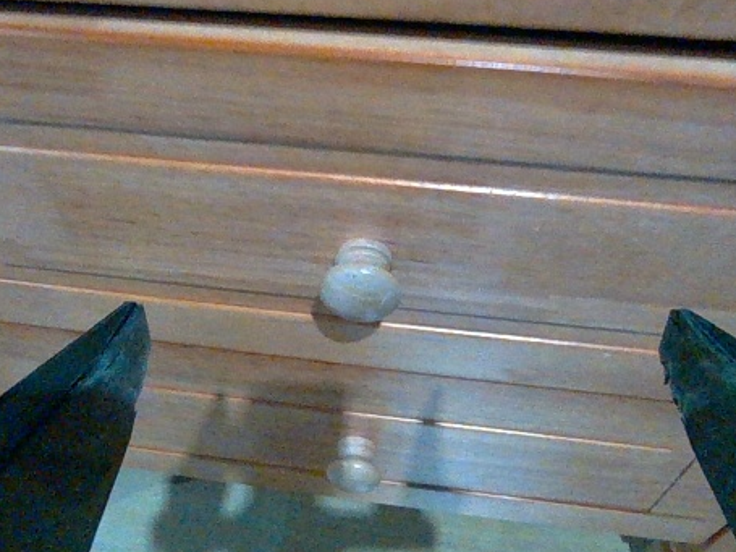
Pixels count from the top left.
Question: How far should the hand move laterally to line up with the drawer seen at (151,203)? (Unit: centimeters) No need to be exact.
Answer: 7 to the left

Question: Along the approach direction, how far must the gripper still advance to reach the drawer seen at (151,203)? (Unit: centimeters) No need to be exact. Leave out the unit.
Answer: 8

